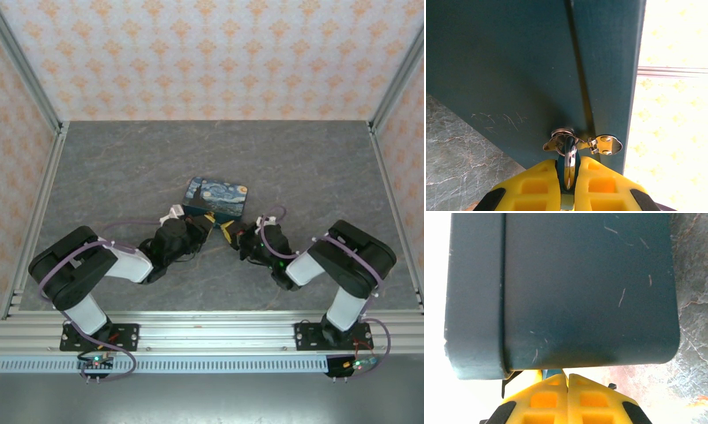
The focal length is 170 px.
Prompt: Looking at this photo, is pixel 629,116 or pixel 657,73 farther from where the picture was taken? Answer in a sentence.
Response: In this photo, of pixel 629,116 and pixel 657,73, the more distant one is pixel 657,73.

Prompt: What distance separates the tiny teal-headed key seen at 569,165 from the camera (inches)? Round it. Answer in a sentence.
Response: The depth of the tiny teal-headed key seen at 569,165 is 3 in.

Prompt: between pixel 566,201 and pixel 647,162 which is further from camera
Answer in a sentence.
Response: Of pixel 566,201 and pixel 647,162, the more remote from the camera is pixel 647,162.

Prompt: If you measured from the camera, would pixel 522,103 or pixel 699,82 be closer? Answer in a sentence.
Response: In the depth comparison of pixel 522,103 and pixel 699,82, the closer one is pixel 522,103.

